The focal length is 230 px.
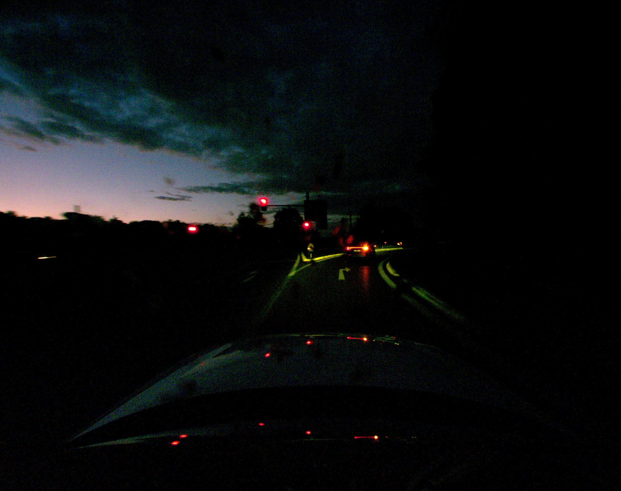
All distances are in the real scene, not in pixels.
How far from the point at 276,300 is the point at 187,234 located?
58615mm

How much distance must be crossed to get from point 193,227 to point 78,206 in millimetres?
30507

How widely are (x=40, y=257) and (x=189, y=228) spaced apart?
2909cm

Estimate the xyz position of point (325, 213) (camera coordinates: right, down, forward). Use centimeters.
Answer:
(118, -340, 2602)

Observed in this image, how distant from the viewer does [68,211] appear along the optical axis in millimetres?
27944

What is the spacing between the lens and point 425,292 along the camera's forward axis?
6663 mm

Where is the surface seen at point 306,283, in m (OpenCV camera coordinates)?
(-0.32, 1.50, 9.10)

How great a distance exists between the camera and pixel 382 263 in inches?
642

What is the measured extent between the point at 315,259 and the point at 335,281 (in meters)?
10.5

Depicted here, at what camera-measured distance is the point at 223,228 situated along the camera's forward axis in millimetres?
60254

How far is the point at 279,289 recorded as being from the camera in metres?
7.84

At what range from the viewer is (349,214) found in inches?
1821

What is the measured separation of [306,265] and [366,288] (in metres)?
8.45

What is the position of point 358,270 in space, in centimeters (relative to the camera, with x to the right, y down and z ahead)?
(239, 144, 1286)

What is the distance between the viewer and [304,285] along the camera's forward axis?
859 cm

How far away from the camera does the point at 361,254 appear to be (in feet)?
56.2

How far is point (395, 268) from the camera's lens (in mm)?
12093
